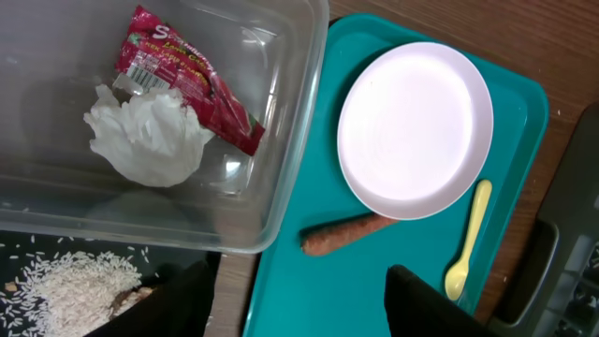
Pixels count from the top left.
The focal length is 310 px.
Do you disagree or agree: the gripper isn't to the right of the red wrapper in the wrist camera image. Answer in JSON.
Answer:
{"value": "disagree"}
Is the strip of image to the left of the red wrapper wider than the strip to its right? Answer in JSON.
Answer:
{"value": "no"}
